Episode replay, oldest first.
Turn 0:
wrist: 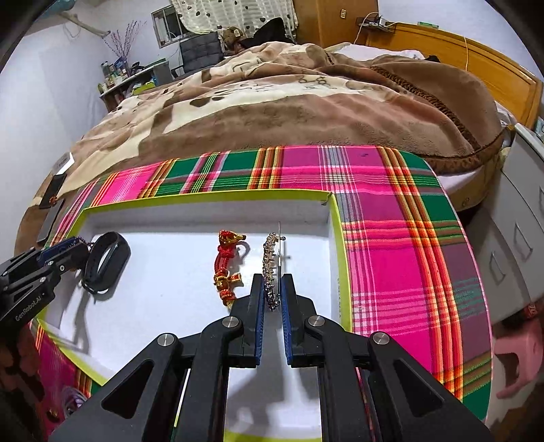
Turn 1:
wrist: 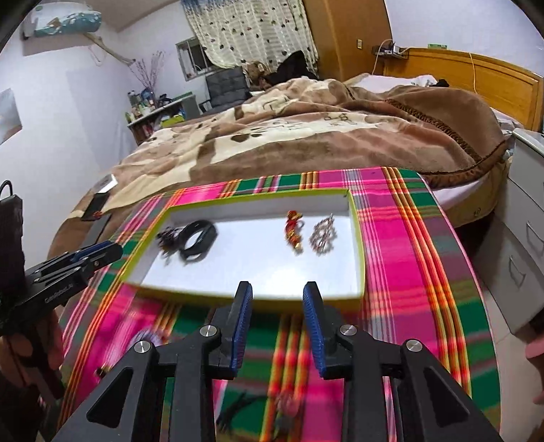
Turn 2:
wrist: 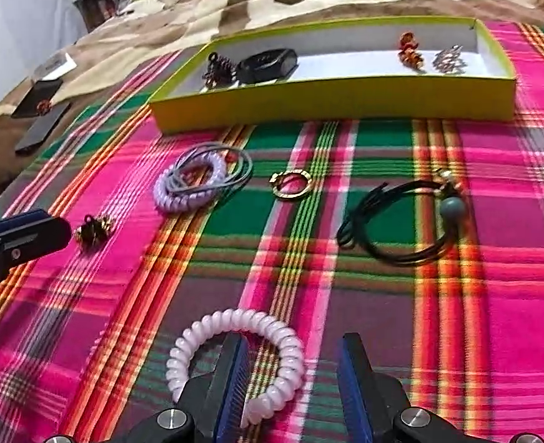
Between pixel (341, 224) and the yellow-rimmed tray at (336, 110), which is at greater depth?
yellow-rimmed tray at (336, 110)
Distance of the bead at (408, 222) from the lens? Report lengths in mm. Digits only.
180
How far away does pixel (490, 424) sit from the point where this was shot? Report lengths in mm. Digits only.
104
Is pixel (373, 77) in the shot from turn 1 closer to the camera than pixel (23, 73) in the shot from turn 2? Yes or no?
yes
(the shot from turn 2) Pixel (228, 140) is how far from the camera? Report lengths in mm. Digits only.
279
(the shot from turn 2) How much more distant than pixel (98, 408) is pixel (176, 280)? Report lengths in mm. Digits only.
45
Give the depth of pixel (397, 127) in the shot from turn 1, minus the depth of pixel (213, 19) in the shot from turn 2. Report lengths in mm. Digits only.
-179
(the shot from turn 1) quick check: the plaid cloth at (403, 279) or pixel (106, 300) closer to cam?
plaid cloth at (403, 279)
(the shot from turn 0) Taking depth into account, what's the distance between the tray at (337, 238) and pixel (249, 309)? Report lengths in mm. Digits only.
70
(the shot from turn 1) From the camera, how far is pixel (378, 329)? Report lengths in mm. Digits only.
157
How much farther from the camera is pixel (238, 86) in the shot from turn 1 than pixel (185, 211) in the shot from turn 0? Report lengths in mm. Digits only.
1946
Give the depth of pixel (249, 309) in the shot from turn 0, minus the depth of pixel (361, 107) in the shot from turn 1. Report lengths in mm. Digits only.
-775
